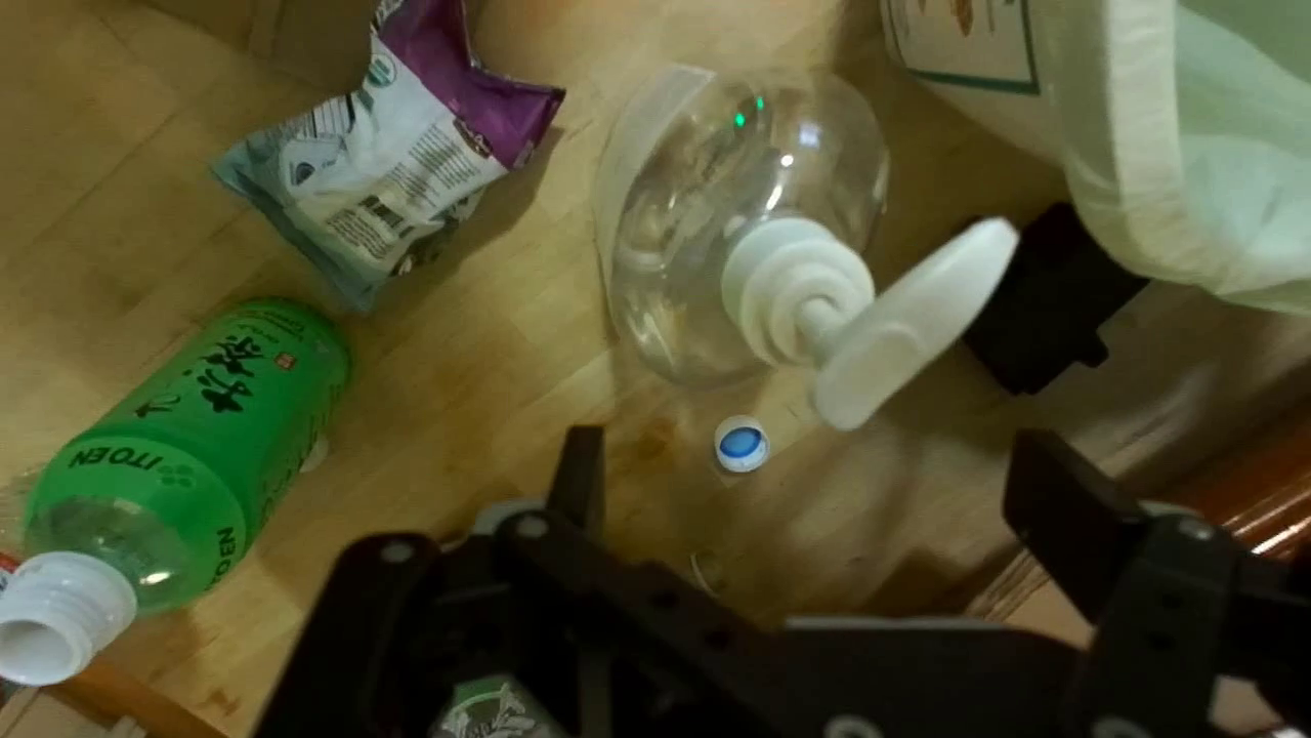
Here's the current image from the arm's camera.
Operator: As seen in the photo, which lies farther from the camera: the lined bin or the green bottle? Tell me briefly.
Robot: The more distant is the green bottle.
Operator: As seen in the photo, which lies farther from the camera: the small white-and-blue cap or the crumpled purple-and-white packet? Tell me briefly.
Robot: The more distant is the small white-and-blue cap.
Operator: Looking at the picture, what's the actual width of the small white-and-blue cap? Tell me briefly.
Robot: 32 mm or so.
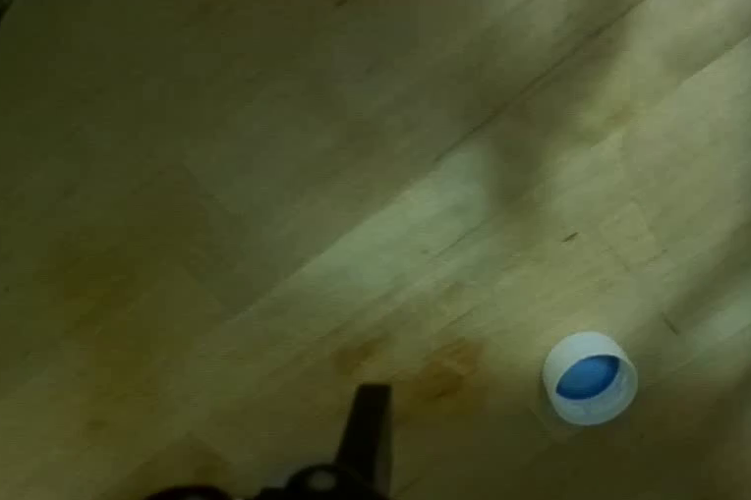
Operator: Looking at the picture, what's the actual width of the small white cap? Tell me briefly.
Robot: 32 mm or so.
